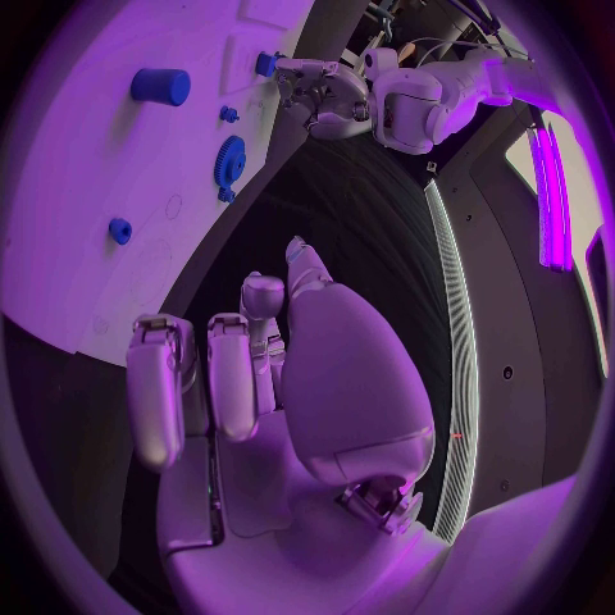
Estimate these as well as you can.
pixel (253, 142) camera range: 22.9 cm
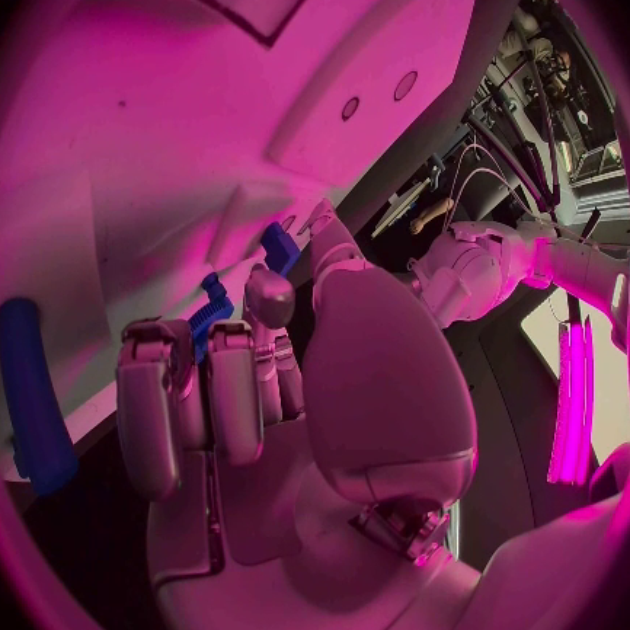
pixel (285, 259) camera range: 12.0 cm
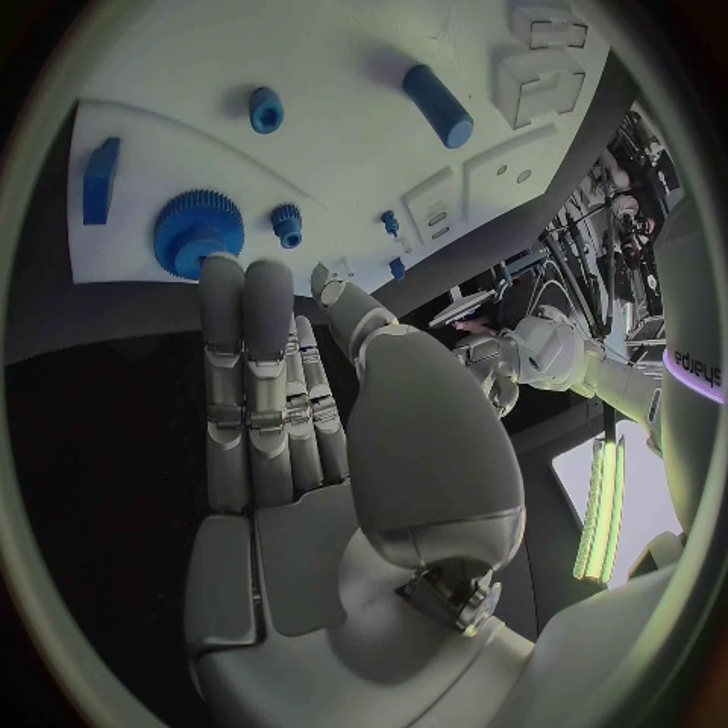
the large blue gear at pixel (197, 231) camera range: 8.6 cm
